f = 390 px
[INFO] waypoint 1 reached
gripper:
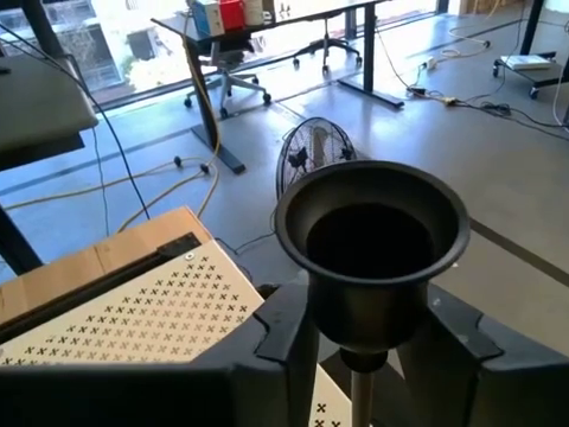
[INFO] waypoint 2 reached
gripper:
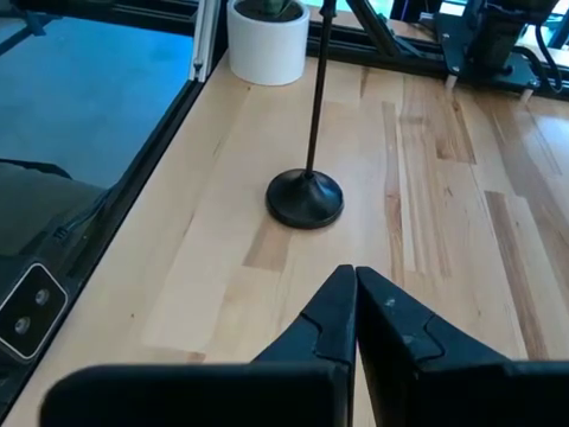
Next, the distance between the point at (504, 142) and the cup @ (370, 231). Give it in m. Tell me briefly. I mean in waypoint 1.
roughly 2.6 m
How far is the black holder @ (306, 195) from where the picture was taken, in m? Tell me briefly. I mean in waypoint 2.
Close to 0.3 m.
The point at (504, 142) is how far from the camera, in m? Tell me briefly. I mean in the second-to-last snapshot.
Somewhere near 2.3 m.
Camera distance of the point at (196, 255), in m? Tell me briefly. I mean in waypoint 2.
Looks like 0.3 m.
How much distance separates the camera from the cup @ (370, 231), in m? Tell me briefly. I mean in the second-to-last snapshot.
0.1 m from the camera.
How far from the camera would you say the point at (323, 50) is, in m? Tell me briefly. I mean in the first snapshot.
About 3.8 m from the camera.
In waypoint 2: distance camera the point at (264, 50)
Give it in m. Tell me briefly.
Depth: 0.4 m.
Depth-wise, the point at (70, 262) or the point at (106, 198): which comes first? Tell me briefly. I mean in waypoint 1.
The point at (70, 262) is in front.
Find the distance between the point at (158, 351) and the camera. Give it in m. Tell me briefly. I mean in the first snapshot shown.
Roughly 0.3 m from the viewpoint.
